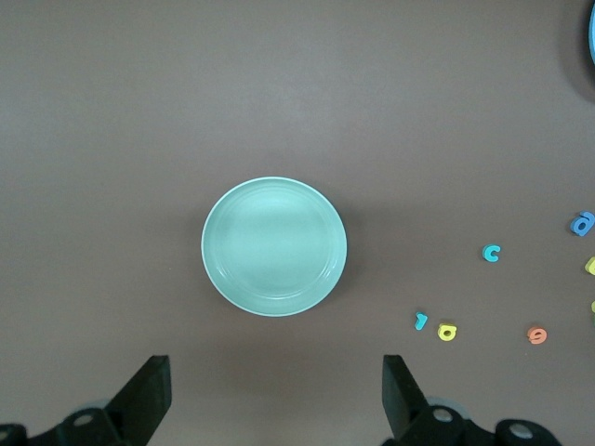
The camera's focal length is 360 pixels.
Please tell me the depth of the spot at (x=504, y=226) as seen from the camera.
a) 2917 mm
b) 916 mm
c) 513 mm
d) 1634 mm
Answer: c
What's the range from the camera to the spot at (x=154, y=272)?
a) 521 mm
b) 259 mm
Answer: a
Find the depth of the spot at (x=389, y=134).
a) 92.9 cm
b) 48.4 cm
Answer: b
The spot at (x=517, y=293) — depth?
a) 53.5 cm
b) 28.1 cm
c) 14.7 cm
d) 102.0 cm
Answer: a
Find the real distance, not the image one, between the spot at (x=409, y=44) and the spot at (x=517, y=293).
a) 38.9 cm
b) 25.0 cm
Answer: a
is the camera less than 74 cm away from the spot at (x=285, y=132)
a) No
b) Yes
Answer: b
